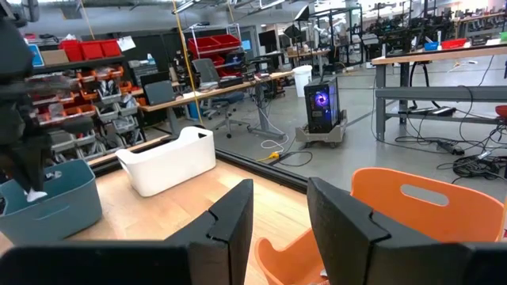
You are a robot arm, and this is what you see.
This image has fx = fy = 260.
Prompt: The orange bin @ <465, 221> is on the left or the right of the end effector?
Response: right

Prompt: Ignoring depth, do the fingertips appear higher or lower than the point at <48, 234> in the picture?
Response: higher

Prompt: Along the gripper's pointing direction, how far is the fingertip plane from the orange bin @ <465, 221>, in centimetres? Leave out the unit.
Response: 11

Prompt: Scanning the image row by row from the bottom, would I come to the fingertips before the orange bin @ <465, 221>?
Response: no

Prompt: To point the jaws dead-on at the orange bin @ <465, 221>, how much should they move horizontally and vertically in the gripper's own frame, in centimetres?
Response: right by 20 / down by 10

